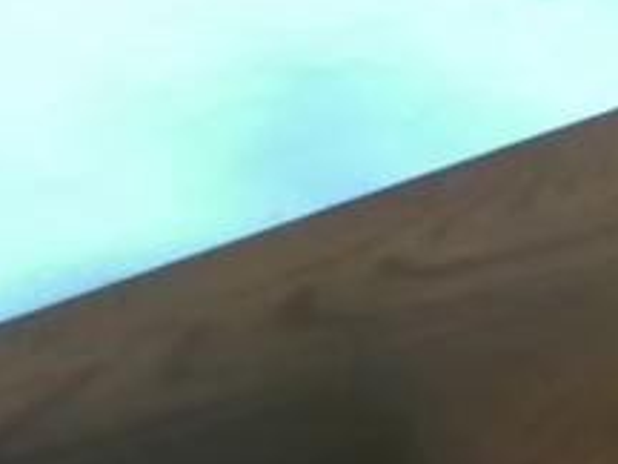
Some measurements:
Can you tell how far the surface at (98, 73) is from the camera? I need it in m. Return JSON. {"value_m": 0.588}
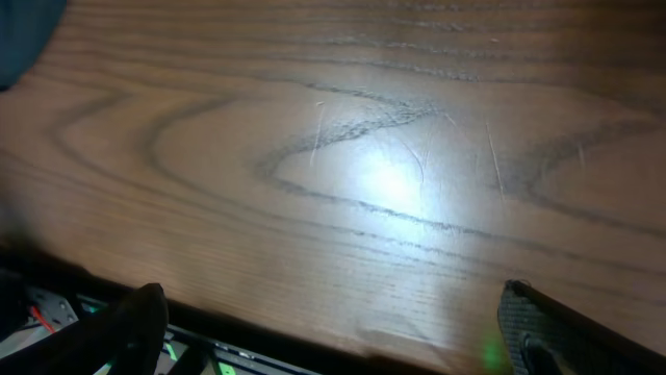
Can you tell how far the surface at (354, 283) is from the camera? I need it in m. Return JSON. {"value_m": 0.228}
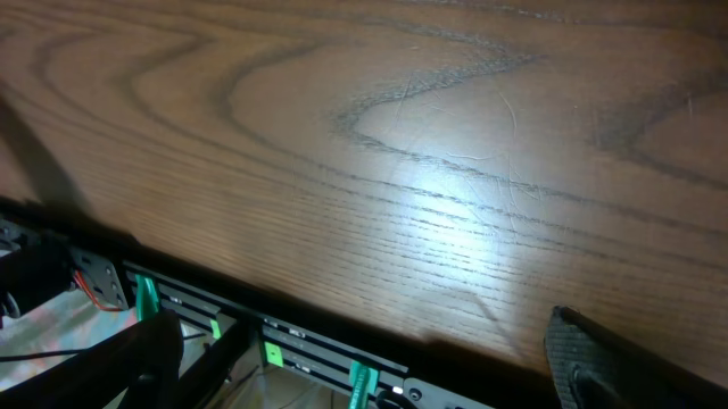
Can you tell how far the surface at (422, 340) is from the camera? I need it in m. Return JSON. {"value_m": 0.268}
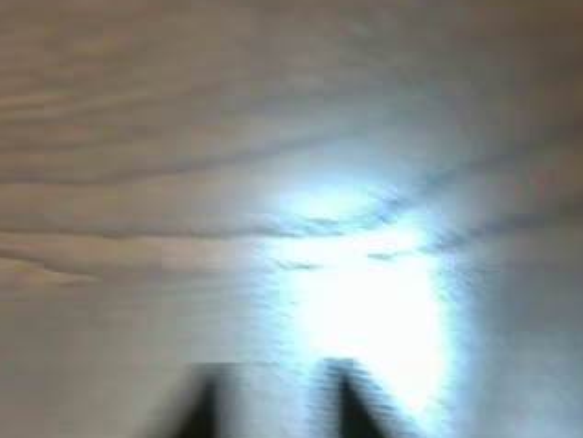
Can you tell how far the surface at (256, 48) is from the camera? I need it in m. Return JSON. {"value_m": 0.201}
